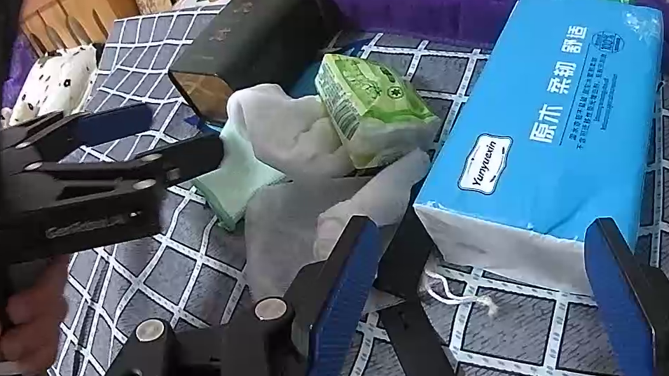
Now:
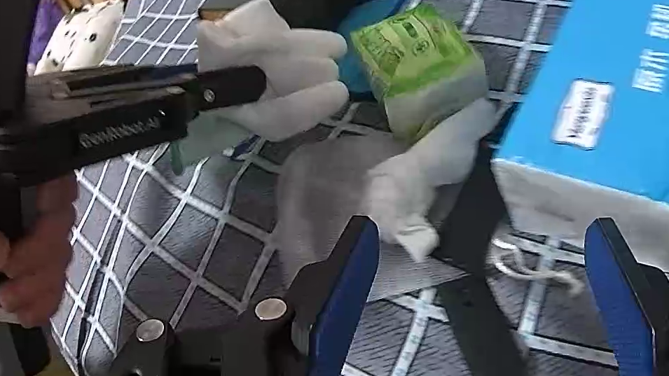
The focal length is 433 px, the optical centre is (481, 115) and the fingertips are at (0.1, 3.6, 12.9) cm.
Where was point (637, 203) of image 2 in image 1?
[531, 237]
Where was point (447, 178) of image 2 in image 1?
[387, 219]
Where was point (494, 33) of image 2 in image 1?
[429, 88]
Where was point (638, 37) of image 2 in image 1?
[539, 93]
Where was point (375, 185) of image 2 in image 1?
[326, 227]
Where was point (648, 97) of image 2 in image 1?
[541, 147]
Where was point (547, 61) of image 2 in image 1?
[461, 118]
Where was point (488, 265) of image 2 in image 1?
[421, 292]
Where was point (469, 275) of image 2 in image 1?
[406, 301]
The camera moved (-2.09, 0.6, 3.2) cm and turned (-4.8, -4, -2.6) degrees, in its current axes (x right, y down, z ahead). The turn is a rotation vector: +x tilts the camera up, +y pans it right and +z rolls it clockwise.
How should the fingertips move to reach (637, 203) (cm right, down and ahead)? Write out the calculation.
In image 1: (531, 237)
Lens distortion: too large to triangulate
Estimated depth: about 12.3 cm
Right of the camera: about 4.7 cm
Down from the camera: about 2.7 cm
Offset = (right, down, depth) - fingertips = (4.7, 2.7, 12.3) - (0.1, 3.6, 12.9) = (4.6, -0.9, -0.6) cm
Would closing now pinch that exact spot? maybe
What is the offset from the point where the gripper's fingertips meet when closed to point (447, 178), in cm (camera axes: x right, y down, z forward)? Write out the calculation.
In image 1: (387, 219)
Lens distortion: too large to triangulate
Estimated depth: about 18.7 cm
Right of the camera = (x - centre x) * depth / focal length = (447 - 481) * 18.7 / 433 = -1.5 cm
Down from the camera = (y - centre y) * depth / focal length = (178 - 115) * 18.7 / 433 = 2.7 cm
Offset = (right, down, depth) - fingertips = (-1.5, 2.7, 18.7) - (0.1, 3.6, 12.9) = (-1.6, -0.9, 5.8) cm
Would closing now pinch that exact spot? no
